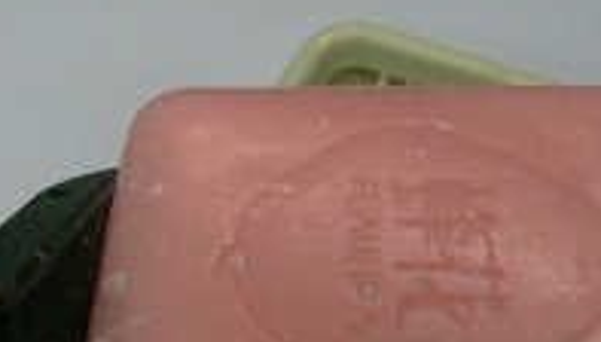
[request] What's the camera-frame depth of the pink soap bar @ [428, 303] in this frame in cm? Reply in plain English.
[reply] It's about 7.1 cm away.
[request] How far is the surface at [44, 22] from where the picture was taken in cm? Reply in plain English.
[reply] 28.4 cm or so.
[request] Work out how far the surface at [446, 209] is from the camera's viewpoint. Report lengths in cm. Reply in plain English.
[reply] 7.6 cm.
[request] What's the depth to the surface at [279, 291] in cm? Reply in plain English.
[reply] It's about 7.4 cm away.
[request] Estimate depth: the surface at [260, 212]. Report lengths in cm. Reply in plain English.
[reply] Somewhere near 7.8 cm.
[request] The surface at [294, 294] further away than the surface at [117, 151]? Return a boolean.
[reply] False
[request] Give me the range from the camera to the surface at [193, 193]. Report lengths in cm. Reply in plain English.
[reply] Roughly 8.1 cm from the viewpoint.
